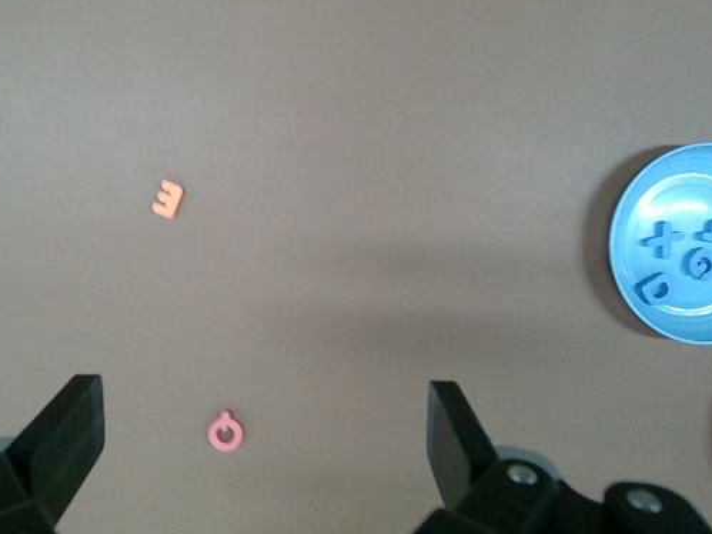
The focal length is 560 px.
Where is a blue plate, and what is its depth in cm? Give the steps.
Location: (682, 226)
Opposite edges: (681, 147), (681, 340)
Size in the image = 340 - 147 = 193 px
Actual size ≈ 19.0 cm
Distance from the camera = focal length × actual size / size in the image = 560 × 19.0 / 193 = 55.1 cm
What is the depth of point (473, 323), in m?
0.554
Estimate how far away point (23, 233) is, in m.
0.536
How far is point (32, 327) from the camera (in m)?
0.540
